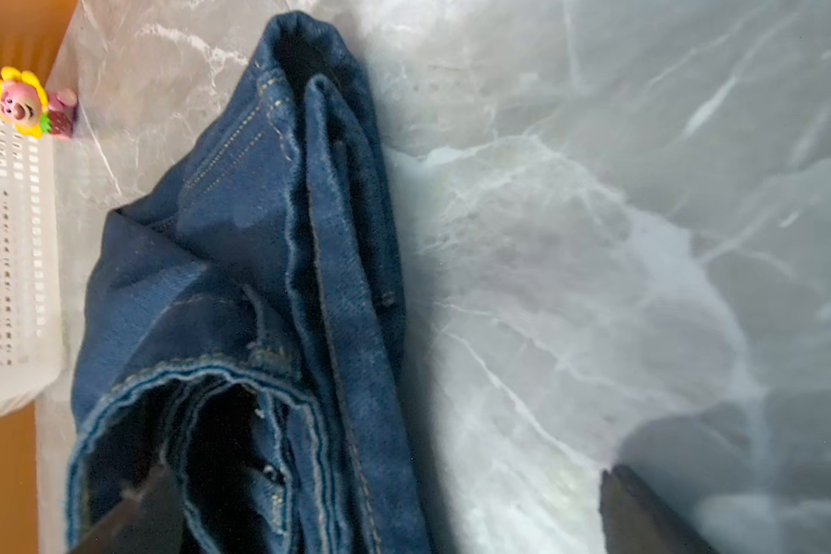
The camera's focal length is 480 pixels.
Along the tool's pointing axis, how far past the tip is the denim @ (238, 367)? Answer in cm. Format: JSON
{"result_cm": 2.5}
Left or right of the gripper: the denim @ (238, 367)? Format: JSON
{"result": "left"}
